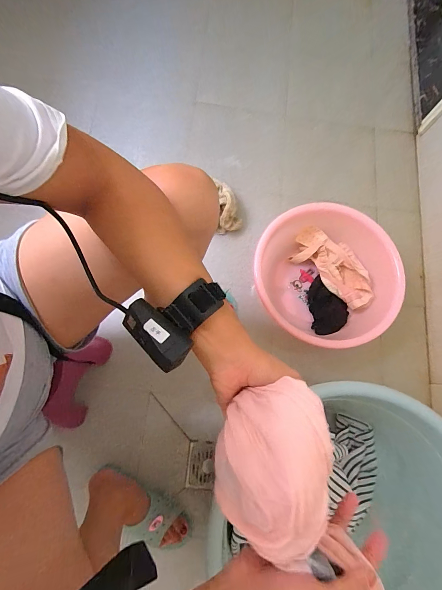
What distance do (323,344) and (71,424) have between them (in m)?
0.615

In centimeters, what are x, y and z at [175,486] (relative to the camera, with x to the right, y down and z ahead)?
(-10.6, 44.2, 68.0)

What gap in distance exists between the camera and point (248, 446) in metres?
0.251

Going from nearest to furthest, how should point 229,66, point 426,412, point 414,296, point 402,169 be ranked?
point 426,412, point 414,296, point 402,169, point 229,66

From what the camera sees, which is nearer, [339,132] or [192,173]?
[192,173]

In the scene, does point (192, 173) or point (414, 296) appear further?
point (414, 296)

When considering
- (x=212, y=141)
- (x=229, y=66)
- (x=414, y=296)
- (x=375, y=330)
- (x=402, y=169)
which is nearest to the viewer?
(x=375, y=330)

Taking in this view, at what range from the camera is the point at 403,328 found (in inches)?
32.30

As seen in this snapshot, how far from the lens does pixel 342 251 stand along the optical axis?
811mm

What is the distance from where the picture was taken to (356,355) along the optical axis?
83.9cm

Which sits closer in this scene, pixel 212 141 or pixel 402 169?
pixel 402 169

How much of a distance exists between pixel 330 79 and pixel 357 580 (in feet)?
5.734

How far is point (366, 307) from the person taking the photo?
2.524 ft

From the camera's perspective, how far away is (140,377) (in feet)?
2.498

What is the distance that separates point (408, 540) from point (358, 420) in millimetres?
242

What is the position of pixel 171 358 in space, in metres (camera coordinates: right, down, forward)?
(-0.044, 0.056, 0.260)

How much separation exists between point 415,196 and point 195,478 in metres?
0.995

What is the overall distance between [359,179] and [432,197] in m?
0.220

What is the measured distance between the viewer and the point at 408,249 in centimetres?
87.5

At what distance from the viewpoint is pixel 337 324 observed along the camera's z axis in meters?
0.788

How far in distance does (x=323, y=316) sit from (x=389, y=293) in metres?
0.169

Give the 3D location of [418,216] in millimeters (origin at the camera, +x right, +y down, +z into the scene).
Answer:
(587, -232, 874)

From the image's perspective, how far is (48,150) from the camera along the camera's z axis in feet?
0.711
